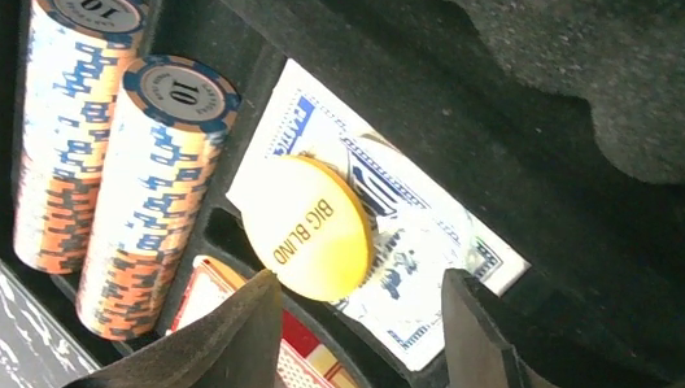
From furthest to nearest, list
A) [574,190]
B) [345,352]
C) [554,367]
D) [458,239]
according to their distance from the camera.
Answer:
[345,352]
[458,239]
[574,190]
[554,367]

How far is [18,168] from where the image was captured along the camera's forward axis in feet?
0.859

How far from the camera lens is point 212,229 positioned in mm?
225

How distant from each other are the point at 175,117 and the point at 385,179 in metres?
0.072

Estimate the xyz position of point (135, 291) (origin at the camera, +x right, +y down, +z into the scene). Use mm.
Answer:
(-87, 41, 240)

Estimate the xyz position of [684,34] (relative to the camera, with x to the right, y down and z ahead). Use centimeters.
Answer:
(4.2, -2.0, 6.8)

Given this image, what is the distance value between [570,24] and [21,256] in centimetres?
26.5

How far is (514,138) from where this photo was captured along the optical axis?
103 mm

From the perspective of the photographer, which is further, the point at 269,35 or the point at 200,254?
the point at 200,254

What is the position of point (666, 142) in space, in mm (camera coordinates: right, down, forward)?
(45, -7, 76)

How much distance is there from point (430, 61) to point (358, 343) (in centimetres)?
13.9

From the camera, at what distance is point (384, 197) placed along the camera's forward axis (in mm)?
164

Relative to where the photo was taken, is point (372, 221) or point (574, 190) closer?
point (574, 190)

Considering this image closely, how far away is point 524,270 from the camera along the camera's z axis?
0.148 meters

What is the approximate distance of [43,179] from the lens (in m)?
0.234

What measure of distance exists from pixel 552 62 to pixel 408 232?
77 millimetres

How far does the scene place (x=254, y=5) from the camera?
0.116 metres

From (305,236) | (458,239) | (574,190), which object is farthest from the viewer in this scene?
(305,236)

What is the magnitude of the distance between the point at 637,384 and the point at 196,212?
17.6cm

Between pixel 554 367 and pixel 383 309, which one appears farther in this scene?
pixel 383 309

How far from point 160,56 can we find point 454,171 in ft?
0.438

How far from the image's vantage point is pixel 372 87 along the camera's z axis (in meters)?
0.110

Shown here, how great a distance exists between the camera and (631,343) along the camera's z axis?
9.9 centimetres
